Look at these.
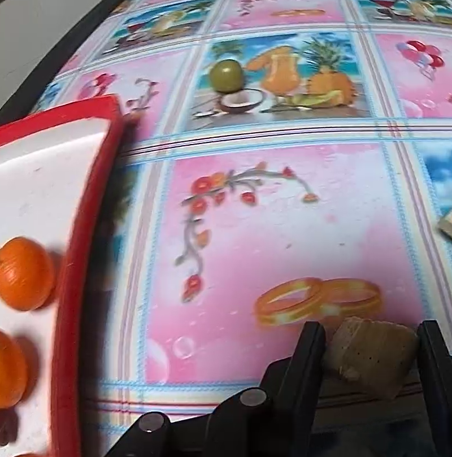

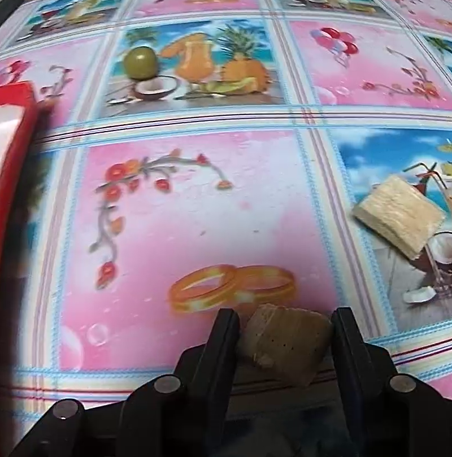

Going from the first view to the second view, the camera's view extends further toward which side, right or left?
right
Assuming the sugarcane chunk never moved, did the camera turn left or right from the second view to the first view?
left
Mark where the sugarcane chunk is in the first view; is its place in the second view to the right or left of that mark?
left
